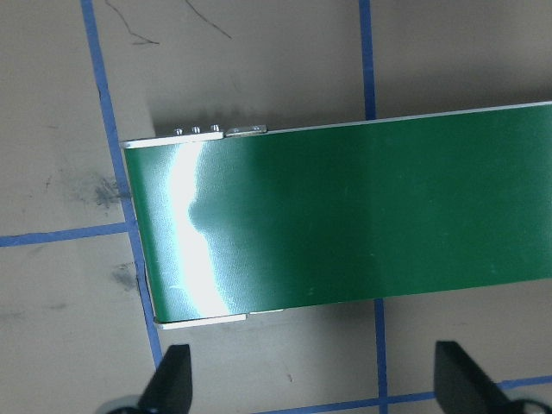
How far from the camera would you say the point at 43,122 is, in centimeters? It's roughly 37 cm from the lens.
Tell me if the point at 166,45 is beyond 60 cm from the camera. No.
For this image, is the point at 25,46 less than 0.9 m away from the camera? Yes.
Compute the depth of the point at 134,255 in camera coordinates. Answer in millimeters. 403 mm, roughly.
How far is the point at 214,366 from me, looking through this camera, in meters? It's about 0.44 m away.
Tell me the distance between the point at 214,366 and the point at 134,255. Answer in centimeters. They're about 15 cm apart.
